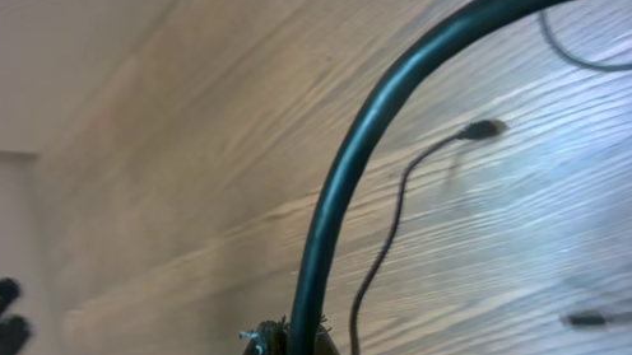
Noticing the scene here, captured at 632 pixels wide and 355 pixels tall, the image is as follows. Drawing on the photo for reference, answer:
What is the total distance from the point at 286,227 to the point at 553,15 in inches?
13.53

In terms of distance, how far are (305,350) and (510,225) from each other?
336mm

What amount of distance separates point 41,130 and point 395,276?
827mm

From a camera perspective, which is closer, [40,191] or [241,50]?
[241,50]

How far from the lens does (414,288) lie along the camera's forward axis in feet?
1.362

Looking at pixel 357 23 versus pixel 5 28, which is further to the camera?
pixel 5 28

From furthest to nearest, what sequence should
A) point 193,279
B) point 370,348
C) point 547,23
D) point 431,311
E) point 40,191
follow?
point 40,191 > point 193,279 > point 370,348 > point 431,311 > point 547,23

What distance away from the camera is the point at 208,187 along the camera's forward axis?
0.597m

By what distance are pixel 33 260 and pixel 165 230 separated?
0.489 metres

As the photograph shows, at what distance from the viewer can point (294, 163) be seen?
0.504 meters

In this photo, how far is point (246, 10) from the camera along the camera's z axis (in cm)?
55.4

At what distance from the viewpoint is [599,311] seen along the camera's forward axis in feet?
1.071

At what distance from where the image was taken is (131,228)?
2.356 feet

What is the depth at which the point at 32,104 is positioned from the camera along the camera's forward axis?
78.0 centimetres

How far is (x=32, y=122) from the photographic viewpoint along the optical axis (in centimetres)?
83.2

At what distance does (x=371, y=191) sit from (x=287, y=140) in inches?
5.16

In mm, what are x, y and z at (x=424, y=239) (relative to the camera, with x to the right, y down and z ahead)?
(107, 62, 410)

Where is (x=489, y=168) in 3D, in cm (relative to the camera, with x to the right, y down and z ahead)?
(15.5, -0.8, 37.5)

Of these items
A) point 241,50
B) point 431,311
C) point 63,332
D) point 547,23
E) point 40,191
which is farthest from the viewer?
point 40,191

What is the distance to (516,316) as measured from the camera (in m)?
0.361

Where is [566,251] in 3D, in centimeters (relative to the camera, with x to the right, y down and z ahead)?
(20.4, 6.0, 34.0)

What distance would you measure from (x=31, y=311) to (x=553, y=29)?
1060 mm

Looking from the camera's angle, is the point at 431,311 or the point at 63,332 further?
the point at 63,332
